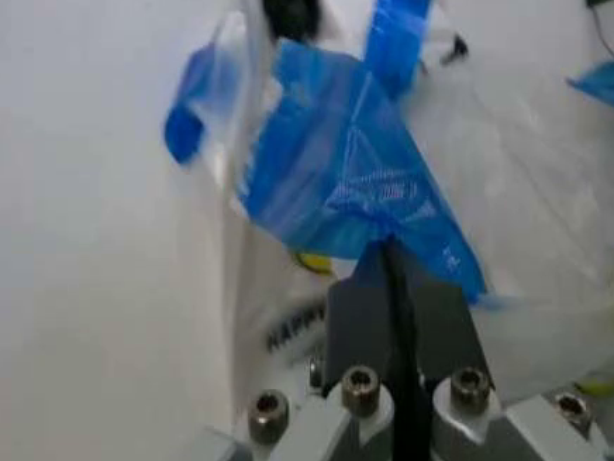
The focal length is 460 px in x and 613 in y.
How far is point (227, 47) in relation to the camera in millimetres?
406

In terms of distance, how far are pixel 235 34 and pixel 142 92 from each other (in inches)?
3.52

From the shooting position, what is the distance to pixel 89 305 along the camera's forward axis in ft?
1.28

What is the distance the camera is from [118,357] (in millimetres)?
396

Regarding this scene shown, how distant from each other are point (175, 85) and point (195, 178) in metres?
0.06

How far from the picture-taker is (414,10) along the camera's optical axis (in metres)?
0.44

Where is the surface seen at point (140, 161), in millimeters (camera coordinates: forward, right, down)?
(411, -144, -44)

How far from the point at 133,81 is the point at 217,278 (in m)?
0.15

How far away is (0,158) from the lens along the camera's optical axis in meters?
0.37

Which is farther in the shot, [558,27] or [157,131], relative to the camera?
[558,27]

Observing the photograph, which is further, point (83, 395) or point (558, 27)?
point (558, 27)

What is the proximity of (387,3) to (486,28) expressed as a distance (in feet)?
0.70

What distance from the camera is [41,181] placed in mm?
382

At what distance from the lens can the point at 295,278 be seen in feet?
1.48

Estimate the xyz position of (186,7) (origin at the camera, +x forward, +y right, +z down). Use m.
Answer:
(0.434, -0.108, -0.151)

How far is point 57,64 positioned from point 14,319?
15.6cm

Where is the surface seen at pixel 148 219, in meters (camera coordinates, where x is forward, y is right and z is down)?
(0.412, -0.138, -0.007)

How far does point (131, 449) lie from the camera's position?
396 mm

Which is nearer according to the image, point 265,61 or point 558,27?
point 265,61

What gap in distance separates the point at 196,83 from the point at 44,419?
0.780 ft

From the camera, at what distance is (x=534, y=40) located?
62.3cm
